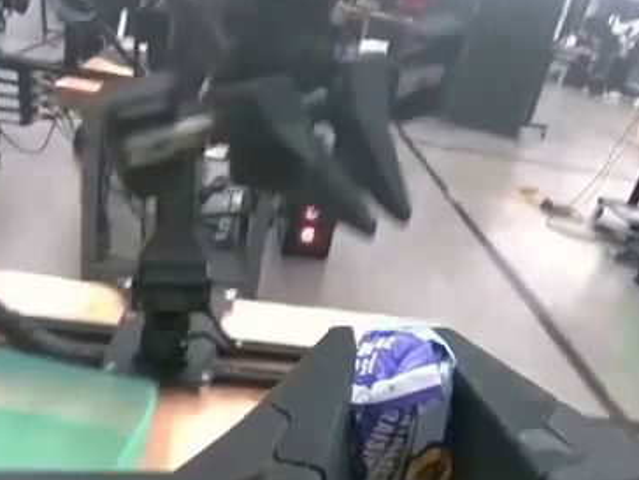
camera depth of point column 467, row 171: 16 ft
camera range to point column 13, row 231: 8 ft
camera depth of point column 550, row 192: 16 ft
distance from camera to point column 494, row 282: 10 ft
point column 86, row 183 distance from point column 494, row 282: 7 ft
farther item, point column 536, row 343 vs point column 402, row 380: point column 536, row 343
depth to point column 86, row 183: 7 ft
